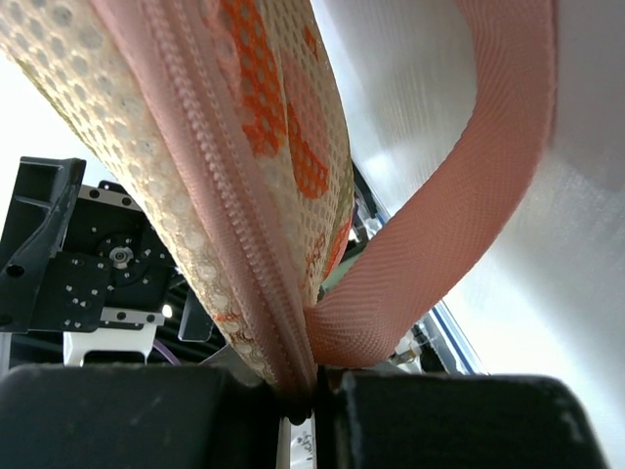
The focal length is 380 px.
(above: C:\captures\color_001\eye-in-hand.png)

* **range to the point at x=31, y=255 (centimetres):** 21.4
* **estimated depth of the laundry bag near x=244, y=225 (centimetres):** 6.8
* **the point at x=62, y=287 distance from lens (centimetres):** 24.1
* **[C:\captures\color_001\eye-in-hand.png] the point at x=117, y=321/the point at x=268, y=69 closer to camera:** point at x=268, y=69
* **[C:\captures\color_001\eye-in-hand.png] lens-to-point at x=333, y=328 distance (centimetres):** 8.2
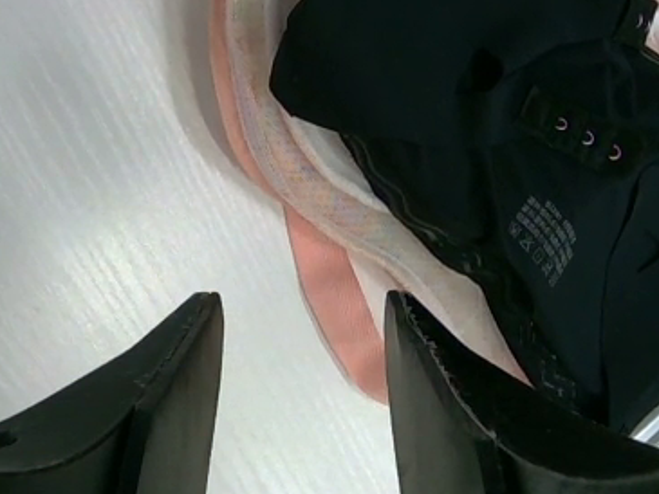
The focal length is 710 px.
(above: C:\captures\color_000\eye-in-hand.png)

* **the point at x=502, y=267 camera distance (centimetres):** 26.9
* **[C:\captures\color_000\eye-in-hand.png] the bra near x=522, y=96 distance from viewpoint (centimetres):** 26.0
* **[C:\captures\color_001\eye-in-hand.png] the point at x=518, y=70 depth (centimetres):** 7.5
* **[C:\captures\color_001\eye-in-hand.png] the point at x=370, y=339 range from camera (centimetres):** 8.2
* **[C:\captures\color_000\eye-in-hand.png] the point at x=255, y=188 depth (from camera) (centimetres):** 25.2
